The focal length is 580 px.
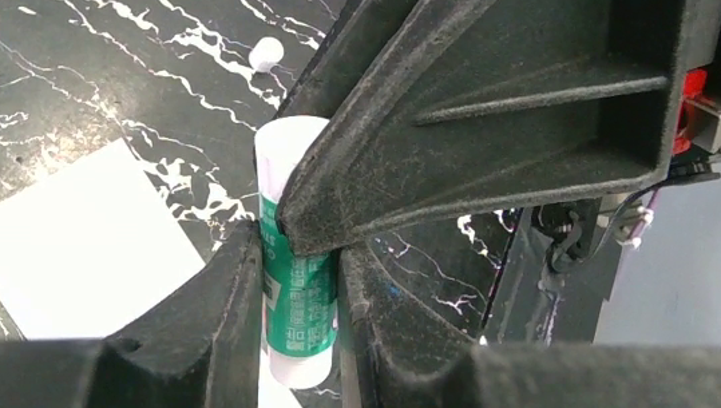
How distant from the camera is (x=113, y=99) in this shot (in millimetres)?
366

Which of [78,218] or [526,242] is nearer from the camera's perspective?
[78,218]

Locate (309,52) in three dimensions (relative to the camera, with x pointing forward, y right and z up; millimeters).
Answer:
(457, -41, 122)

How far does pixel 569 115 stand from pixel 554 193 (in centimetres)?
1.8

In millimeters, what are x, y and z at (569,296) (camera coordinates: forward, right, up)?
(559, 191, -84)

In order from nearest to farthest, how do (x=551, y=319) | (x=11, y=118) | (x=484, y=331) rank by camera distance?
(x=11, y=118) → (x=484, y=331) → (x=551, y=319)

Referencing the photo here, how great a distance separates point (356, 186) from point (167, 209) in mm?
283

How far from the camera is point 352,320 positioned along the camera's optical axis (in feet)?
0.33

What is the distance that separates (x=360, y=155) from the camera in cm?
11.6

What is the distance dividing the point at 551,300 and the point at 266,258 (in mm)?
461

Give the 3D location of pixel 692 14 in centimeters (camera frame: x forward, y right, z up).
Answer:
(10.7, 6.0, 3.5)

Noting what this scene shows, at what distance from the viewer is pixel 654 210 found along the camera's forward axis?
658 millimetres

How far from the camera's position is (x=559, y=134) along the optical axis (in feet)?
0.43

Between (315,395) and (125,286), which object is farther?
(315,395)

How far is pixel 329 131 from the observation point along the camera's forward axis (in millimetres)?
115

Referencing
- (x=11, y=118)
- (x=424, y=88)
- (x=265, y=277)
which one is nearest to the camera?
(x=424, y=88)

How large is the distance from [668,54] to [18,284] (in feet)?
1.10

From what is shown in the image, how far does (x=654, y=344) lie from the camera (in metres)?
0.61

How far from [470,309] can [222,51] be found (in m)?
0.29

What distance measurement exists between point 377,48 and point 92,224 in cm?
28.0

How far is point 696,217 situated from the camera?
0.70 meters

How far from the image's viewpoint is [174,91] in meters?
0.39

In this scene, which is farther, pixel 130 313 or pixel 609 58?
pixel 130 313
